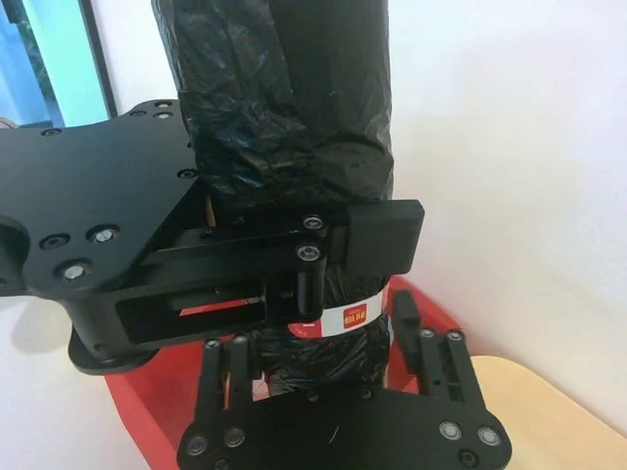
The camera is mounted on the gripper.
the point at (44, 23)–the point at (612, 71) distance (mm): 1785
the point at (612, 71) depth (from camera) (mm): 198
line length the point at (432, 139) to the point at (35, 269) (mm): 276
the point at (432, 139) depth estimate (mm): 292
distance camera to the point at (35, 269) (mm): 65
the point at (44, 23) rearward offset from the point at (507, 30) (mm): 1163
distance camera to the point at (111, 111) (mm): 810
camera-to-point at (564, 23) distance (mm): 204
